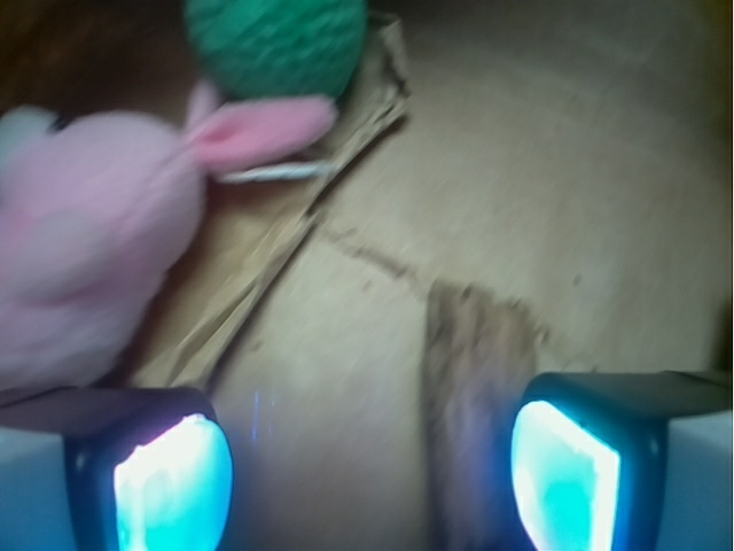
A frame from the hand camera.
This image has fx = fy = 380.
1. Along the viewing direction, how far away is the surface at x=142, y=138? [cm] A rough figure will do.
Approx. 7 centimetres
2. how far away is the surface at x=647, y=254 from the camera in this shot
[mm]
Approx. 88 millimetres
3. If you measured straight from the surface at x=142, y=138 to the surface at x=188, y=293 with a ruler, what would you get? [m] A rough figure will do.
Approx. 0.04 metres
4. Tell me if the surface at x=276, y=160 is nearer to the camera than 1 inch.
No
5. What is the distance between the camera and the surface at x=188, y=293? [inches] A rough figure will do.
Approx. 3 inches
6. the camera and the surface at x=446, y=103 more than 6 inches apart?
No
